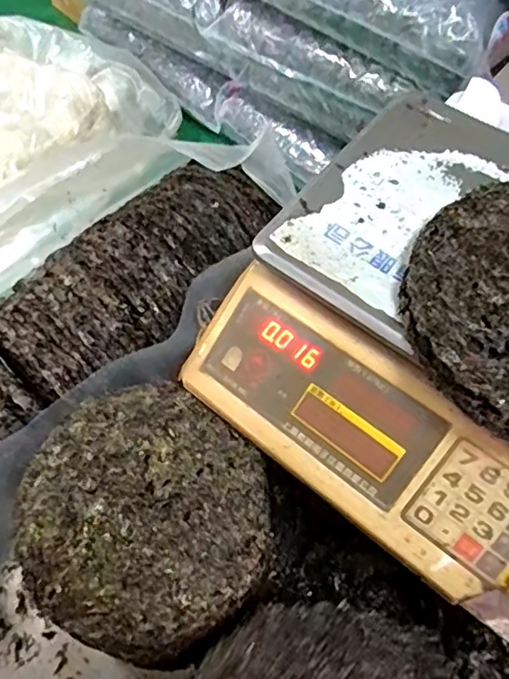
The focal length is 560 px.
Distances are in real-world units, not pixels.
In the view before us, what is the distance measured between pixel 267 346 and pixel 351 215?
0.12 m

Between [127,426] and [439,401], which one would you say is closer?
[439,401]

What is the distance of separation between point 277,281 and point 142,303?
7.05 inches

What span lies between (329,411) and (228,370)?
89 mm

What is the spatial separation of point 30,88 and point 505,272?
1.63 m

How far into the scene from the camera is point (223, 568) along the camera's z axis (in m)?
0.41

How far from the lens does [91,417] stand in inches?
18.80

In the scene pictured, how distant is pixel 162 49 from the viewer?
5.871 ft

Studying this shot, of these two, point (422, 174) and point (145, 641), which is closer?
point (145, 641)

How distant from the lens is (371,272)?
417 millimetres

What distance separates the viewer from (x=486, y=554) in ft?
1.28

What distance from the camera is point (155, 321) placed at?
56.5cm

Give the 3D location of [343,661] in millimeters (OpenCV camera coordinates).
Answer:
(60, 218, 386)

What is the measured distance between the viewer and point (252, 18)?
134.5cm

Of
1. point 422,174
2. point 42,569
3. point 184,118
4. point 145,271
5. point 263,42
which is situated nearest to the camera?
point 42,569

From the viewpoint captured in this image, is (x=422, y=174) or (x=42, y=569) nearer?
(x=42, y=569)

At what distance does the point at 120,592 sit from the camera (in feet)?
1.31

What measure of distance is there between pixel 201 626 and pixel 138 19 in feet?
5.59

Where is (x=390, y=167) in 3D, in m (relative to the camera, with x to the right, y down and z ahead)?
(0.112, -0.144, 0.466)

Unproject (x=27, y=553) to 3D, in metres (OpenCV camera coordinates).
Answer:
(-0.170, 0.160, 0.411)

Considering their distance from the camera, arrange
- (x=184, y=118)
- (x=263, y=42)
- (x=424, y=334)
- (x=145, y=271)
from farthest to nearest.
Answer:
1. (x=184, y=118)
2. (x=263, y=42)
3. (x=145, y=271)
4. (x=424, y=334)

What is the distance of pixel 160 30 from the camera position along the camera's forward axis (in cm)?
164.8

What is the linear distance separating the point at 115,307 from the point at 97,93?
1264 mm
